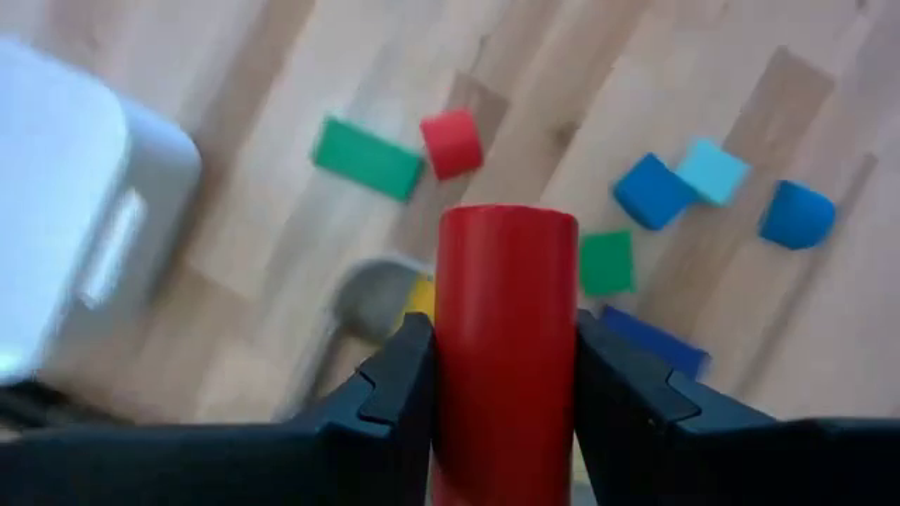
Prompt: From the camera's viewpoint, on which side of the red cylinder at (504, 311) is the green block at (352, 153) located: left or right?
Response: Left

Prompt: After the wrist spins the camera half a turn around its viewing axis, where would the green block at (352, 153) be relative to the blue cube at (651, 191): right or left?
Response: Right

Prompt: To tow the red cylinder at (504, 311) farther from the blue cube at (651, 191), which way should the robot drag it, right or left?
Response: Left

